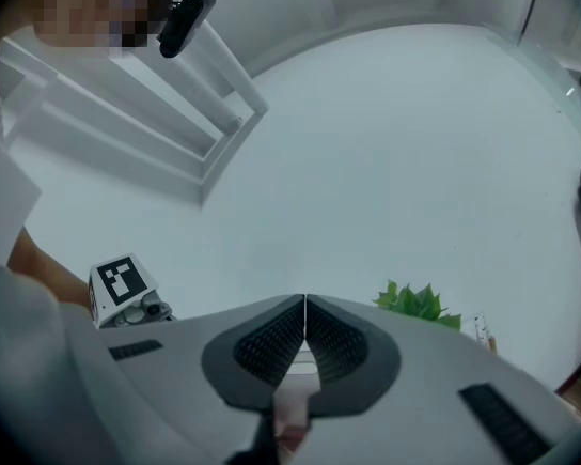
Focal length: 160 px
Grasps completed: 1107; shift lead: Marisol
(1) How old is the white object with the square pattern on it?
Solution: The photo can't show how old that object is.
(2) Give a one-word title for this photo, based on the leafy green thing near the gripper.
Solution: Plant
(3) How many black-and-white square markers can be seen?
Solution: One
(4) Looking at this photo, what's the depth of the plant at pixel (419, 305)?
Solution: 30.6cm
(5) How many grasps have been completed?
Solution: 1107 grasps have been completed.
